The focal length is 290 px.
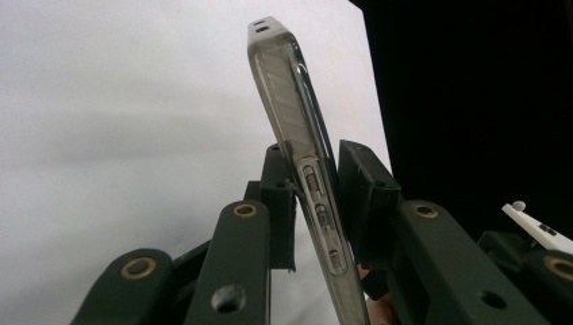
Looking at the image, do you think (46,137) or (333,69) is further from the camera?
(333,69)

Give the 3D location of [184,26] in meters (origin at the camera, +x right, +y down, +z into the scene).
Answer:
(-0.070, -0.093, 0.200)

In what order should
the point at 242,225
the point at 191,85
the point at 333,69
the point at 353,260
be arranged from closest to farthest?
the point at 242,225
the point at 353,260
the point at 191,85
the point at 333,69

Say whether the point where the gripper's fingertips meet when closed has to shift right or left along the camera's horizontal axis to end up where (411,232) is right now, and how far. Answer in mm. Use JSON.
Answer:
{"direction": "right", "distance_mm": 18}

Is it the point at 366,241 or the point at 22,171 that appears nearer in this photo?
the point at 366,241

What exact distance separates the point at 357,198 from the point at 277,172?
25 mm

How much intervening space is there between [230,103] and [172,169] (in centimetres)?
7.2

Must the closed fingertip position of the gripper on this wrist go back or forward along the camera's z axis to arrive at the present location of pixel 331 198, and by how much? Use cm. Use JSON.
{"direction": "back", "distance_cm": 2.8}

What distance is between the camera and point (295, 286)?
25.6 centimetres

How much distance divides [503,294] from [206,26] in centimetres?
22.7

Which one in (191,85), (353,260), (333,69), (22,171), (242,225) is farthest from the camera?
(333,69)

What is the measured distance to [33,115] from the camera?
0.426 feet

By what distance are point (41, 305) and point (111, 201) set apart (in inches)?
1.99

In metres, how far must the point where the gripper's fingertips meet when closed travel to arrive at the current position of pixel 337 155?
0.24

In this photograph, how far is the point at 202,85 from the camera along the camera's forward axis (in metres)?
0.20

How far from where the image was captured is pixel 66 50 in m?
0.14

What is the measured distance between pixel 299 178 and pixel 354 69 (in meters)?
0.37

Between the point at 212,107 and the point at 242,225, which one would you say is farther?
the point at 212,107

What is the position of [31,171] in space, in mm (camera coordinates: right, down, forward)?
(-111, 4, 127)

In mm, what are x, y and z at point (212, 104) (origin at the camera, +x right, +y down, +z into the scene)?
(-53, -41, 211)

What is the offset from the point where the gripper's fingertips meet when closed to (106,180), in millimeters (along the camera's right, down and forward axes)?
(-102, 7, 38)

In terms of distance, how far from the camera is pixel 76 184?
0.14m

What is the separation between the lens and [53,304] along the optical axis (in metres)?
0.13

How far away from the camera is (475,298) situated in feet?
0.16

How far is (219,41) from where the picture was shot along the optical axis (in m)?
0.22

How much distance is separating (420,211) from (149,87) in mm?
164

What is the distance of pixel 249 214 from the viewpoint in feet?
0.24
